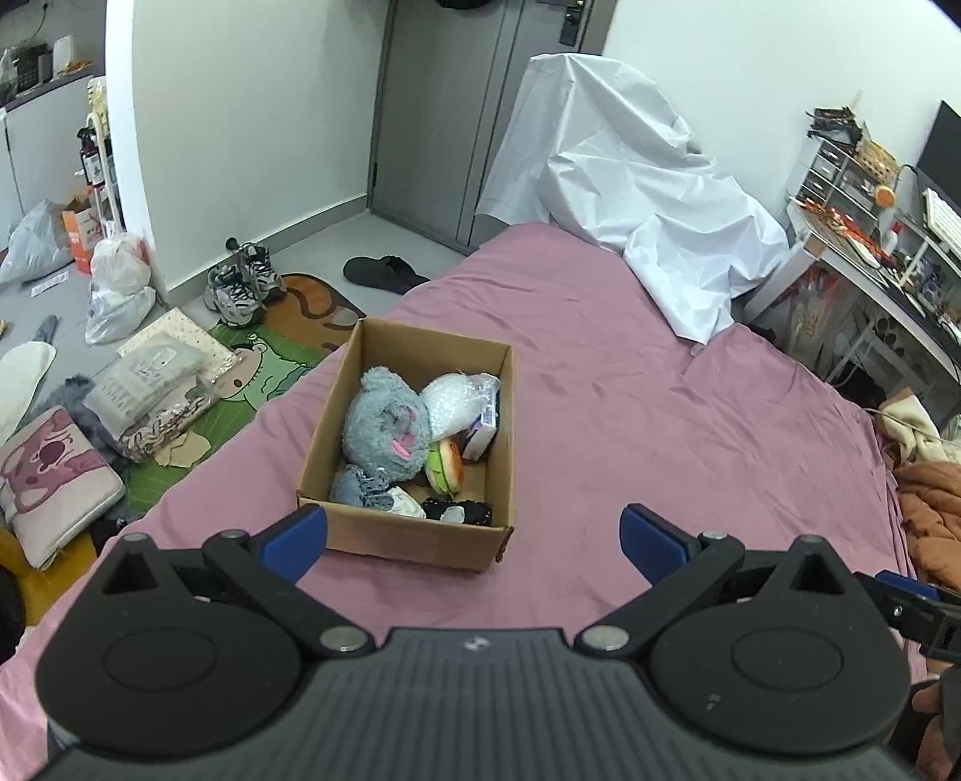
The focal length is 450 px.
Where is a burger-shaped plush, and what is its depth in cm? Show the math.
Pixel: (445, 467)
Edges: (435, 442), (453, 495)
Span in pixels = √((453 − 435)² + (495 − 442)²) = 56 px
Actual span ≈ 5.0 cm
Depth = focal length × actual span ÷ span in pixels = 450 × 5.0 ÷ 56 = 40.2 cm
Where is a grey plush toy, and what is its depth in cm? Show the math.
Pixel: (388, 424)
Edges: (374, 474), (404, 381)
Span in pixels = √((404 − 374)² + (474 − 381)²) = 98 px
Actual span ≈ 8.7 cm
Depth = focal length × actual span ÷ span in pixels = 450 × 8.7 ÷ 98 = 39.9 cm
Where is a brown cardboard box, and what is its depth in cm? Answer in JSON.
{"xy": [418, 354], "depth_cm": 44.7}
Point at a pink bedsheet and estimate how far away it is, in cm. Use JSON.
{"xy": [728, 437], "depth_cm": 52.6}
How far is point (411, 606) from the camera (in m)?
0.343
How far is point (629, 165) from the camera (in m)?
0.854
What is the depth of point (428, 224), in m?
1.622
